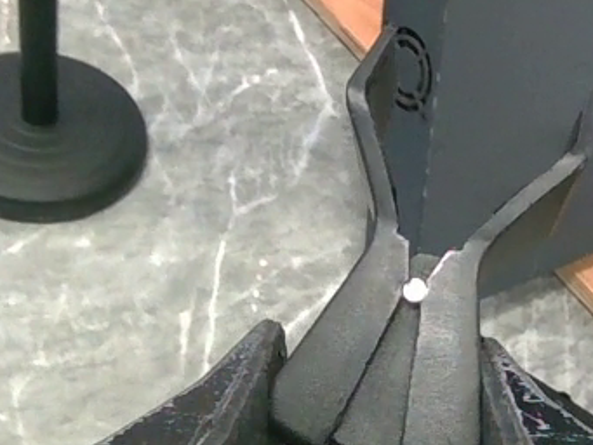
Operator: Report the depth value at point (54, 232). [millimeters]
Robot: approximately 405 mm
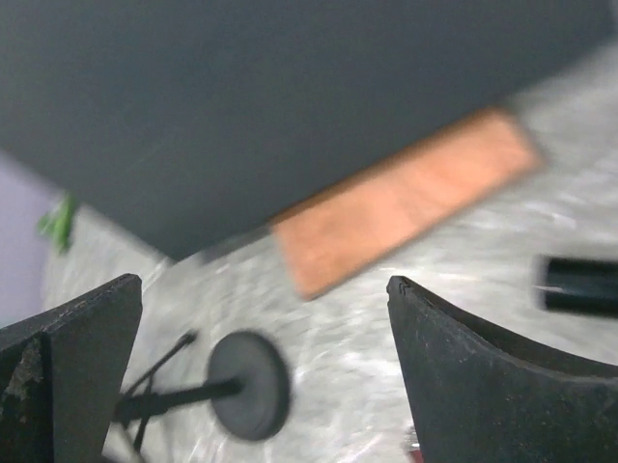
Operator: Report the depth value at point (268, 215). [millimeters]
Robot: approximately 400 mm
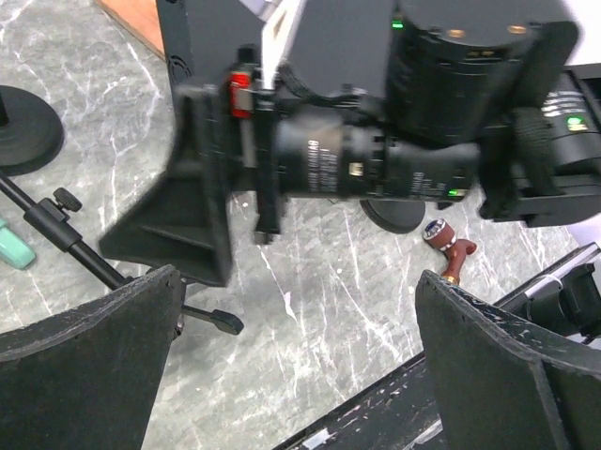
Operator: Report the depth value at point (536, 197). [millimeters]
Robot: approximately 195 mm
